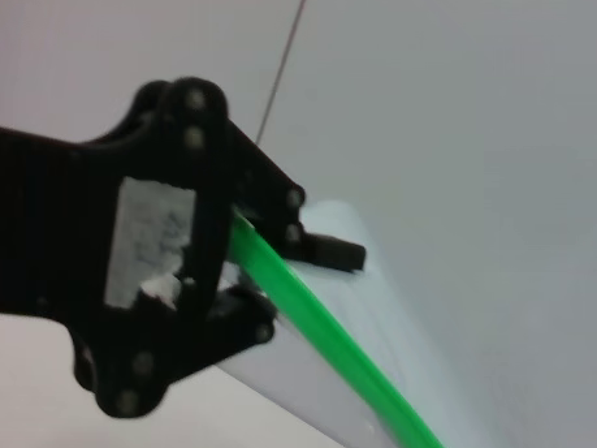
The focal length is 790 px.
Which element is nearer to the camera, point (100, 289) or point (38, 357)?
point (100, 289)

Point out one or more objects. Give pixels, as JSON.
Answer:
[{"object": "zipper", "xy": [357, 379]}]

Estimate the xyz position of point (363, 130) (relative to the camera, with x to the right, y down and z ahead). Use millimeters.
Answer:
(45, -65, 546)

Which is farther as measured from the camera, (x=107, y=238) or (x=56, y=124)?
(x=56, y=124)

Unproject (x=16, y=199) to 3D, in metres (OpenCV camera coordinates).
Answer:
(-0.059, -0.005, 0.168)

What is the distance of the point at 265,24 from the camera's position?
611mm

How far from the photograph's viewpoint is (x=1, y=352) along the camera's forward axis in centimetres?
50.3

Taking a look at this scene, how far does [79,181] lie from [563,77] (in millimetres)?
364

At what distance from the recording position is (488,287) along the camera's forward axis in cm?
48.3

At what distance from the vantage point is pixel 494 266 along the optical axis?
1.578ft

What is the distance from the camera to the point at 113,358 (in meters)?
0.190

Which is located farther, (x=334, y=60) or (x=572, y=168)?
(x=334, y=60)

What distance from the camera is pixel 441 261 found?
50.3 cm

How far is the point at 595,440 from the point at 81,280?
35.4 cm

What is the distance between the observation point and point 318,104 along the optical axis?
572 mm

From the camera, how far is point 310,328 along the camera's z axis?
0.700 feet

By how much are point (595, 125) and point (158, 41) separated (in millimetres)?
390

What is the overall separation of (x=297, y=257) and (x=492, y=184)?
288 mm
